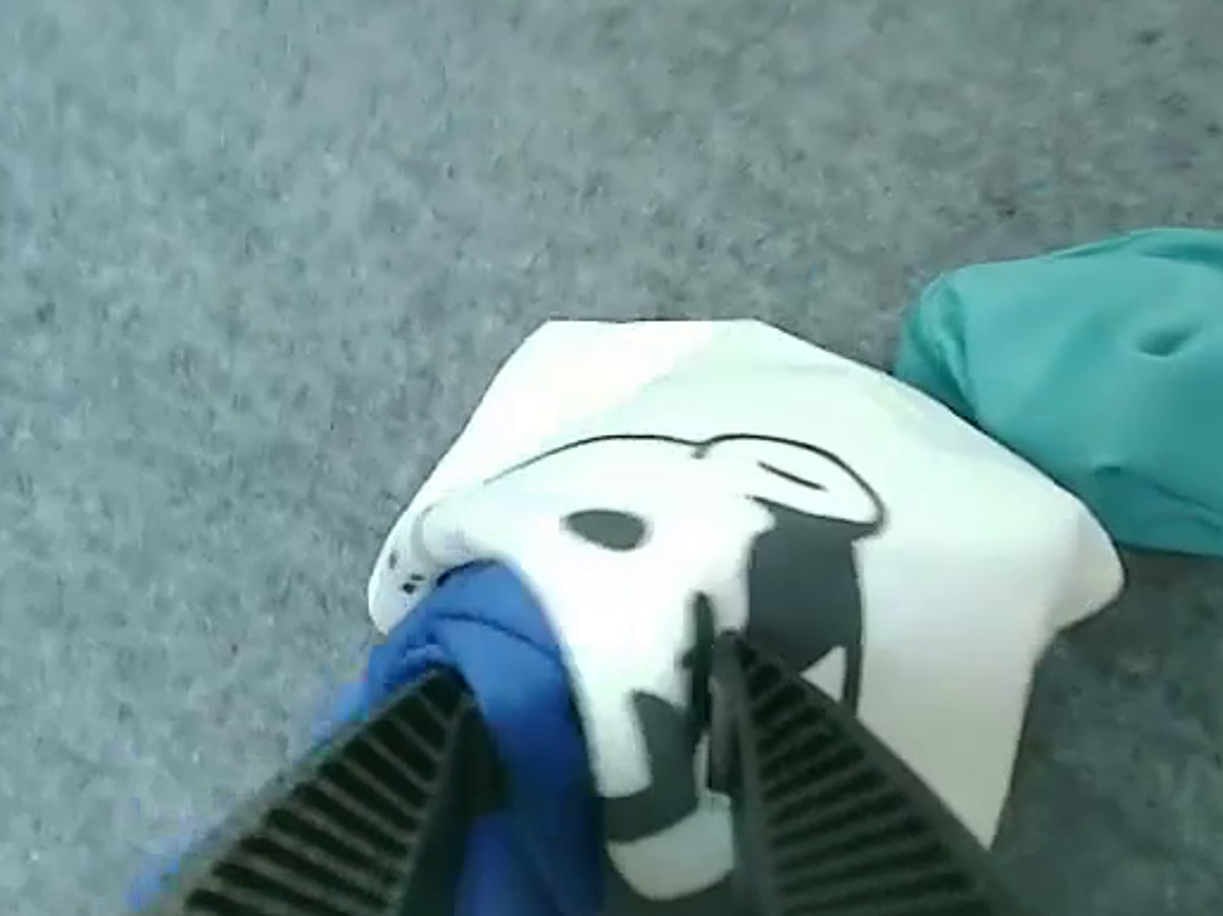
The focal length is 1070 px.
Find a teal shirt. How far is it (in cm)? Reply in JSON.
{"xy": [1169, 398], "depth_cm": 21.6}
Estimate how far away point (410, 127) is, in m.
0.290
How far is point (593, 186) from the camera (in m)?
0.285
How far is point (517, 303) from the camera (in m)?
0.279
